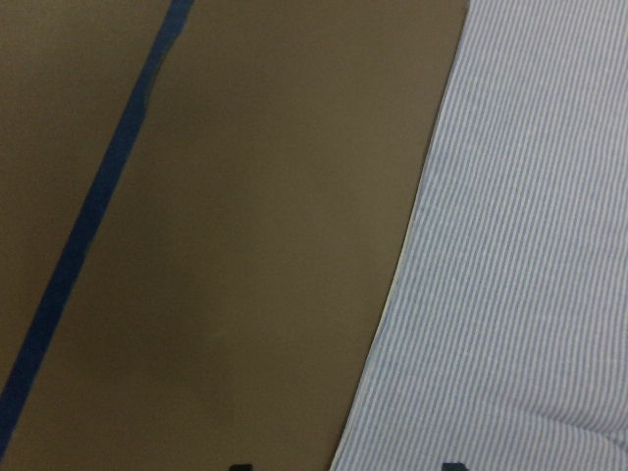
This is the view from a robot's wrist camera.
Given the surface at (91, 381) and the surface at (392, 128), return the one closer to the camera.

The surface at (91, 381).

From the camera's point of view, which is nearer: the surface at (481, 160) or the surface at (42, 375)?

The surface at (42, 375).

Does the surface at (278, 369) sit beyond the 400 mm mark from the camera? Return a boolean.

False

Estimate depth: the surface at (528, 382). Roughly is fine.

Roughly 183 mm.

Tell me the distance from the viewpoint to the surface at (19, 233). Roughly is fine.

Roughly 187 mm.

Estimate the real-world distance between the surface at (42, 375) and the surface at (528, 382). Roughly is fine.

Roughly 192 mm.

